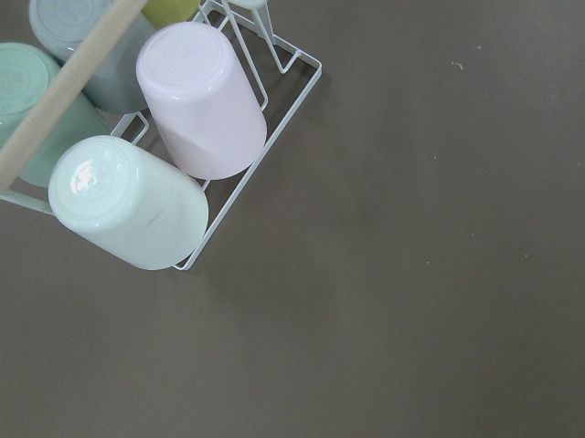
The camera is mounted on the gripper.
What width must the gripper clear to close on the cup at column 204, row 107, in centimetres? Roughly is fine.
approx. 6 cm
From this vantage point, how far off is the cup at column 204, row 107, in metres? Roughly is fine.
approx. 0.24 m
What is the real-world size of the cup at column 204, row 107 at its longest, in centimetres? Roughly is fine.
approx. 10 cm
